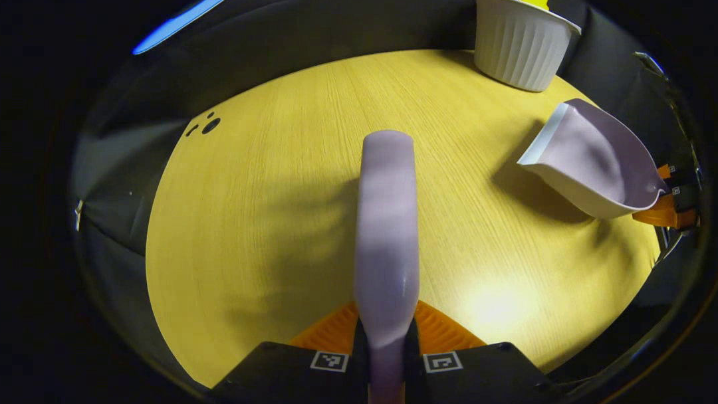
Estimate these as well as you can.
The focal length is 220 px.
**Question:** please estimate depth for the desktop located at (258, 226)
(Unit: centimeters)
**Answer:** 21 centimeters or so.

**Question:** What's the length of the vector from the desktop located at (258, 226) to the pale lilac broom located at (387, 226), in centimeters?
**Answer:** I get 16 centimeters.

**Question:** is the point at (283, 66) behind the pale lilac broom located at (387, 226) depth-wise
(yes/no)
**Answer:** yes

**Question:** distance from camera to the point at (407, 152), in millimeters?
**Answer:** Close to 132 millimeters.

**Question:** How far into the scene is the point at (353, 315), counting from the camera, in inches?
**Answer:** Maybe 4 inches.

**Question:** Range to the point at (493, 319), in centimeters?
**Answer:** Maybe 13 centimeters.

